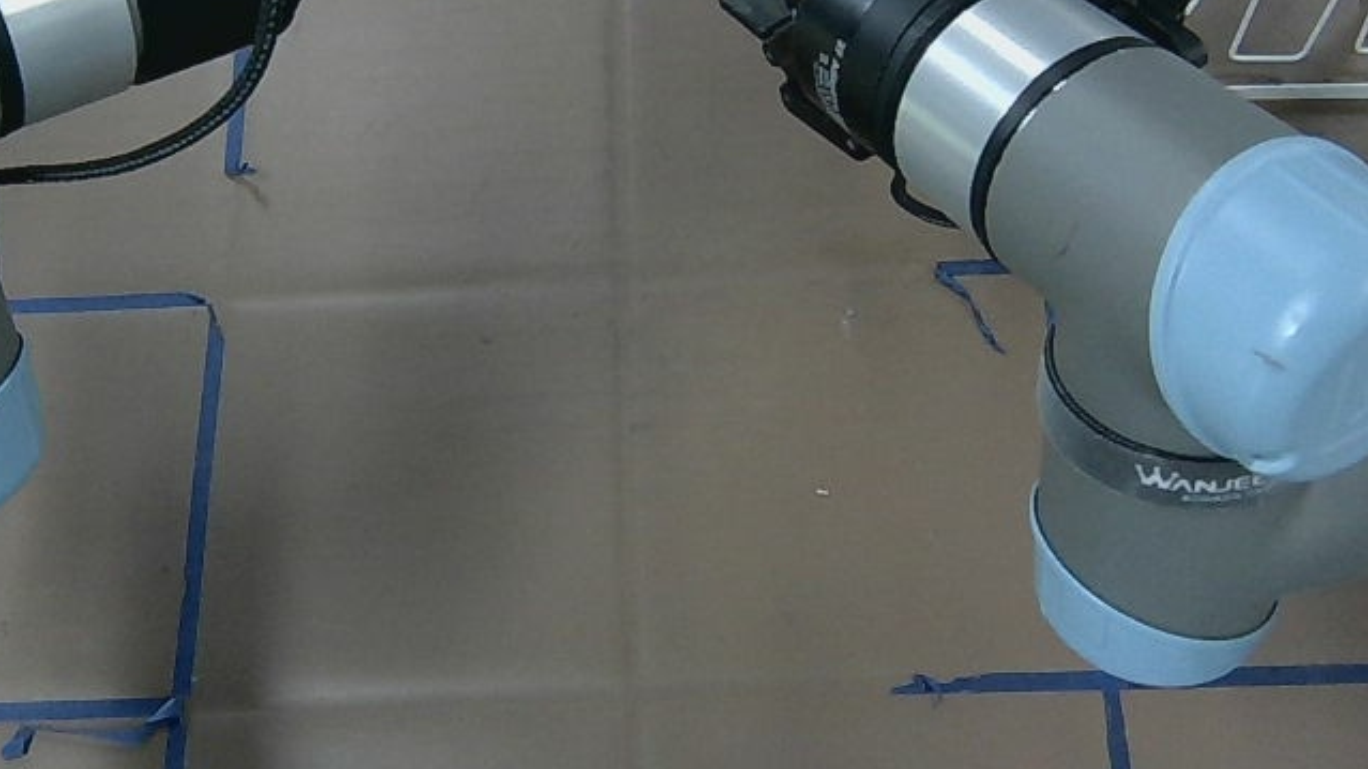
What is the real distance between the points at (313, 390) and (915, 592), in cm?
35.6
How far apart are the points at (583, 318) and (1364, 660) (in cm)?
45.3
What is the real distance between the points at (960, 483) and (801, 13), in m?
0.412
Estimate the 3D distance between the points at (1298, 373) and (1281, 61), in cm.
64.9
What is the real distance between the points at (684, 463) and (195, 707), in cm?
29.4
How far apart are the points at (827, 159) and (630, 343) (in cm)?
16.9
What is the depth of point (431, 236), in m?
0.904
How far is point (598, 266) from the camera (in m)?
0.890
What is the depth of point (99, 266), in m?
0.908
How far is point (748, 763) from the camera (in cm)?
77.1
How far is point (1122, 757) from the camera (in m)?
0.762
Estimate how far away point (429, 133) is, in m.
0.937
